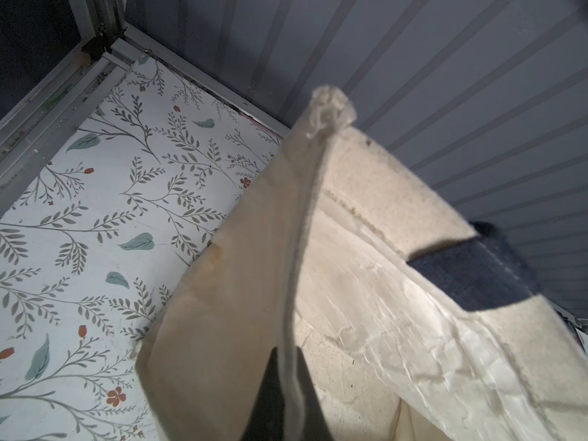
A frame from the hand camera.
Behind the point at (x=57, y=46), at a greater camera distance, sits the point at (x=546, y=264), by 8.8 inches.
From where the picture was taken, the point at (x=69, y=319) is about 8.7 inches away.
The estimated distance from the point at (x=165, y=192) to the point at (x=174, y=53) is 8.5 inches.
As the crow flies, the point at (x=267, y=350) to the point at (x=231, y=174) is 8.8 inches.
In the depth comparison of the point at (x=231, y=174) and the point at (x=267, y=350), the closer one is the point at (x=267, y=350).
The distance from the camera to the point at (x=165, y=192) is 11.3 inches.
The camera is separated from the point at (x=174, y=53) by 14.2 inches.
